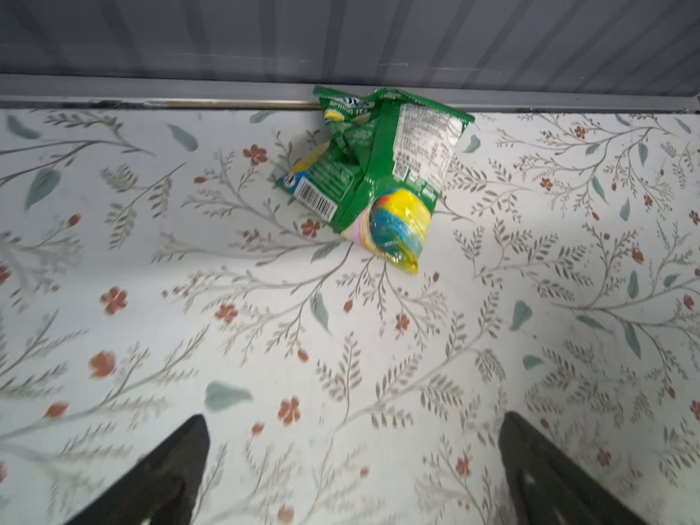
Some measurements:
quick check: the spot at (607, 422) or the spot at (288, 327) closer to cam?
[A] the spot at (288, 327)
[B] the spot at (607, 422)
A

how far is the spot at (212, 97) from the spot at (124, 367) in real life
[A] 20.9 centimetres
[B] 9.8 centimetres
A

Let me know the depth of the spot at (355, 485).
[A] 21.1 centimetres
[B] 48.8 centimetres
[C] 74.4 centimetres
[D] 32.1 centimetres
A

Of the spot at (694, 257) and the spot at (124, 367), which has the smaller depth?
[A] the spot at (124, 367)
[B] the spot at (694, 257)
A

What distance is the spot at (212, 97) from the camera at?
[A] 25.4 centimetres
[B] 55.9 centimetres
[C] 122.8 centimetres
A

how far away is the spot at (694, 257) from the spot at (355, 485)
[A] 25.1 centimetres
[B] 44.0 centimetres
B

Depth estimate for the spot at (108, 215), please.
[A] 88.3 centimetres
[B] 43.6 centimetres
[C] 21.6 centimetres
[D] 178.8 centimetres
C

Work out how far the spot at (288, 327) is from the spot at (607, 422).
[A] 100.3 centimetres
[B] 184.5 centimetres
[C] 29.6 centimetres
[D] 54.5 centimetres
C

